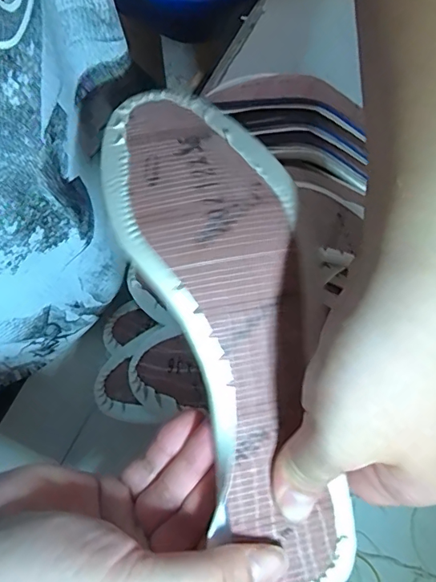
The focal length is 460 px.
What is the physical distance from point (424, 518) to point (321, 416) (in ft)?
0.951

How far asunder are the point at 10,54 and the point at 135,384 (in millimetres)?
209

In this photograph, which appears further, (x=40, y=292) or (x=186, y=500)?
(x=40, y=292)

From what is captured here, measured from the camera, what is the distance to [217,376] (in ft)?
0.589

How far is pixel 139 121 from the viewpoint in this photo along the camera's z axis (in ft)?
0.686

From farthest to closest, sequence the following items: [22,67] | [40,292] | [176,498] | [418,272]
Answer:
1. [40,292]
2. [176,498]
3. [22,67]
4. [418,272]

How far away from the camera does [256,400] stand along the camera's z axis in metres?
0.185

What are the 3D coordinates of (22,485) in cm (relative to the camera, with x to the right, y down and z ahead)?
(-7.8, 7.7, 18.1)

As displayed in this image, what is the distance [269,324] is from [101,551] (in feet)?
0.328

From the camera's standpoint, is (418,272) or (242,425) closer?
(418,272)

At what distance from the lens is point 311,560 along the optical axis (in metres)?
0.190

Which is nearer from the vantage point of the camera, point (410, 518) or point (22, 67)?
point (22, 67)

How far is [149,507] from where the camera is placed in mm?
203

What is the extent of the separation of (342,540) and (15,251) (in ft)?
0.679

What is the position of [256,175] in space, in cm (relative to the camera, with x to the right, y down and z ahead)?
(1.6, -4.9, 19.3)

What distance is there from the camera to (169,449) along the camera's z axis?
0.670 feet

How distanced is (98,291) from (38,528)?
19.8 cm

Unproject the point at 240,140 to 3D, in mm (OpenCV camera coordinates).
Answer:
(10, -67, 202)

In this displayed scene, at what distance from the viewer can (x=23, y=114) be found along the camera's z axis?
7.45 inches

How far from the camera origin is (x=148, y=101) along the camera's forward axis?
0.707 feet

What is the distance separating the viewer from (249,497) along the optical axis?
188 millimetres

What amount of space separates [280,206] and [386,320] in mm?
74

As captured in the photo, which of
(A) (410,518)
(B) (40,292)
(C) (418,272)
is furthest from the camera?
(A) (410,518)
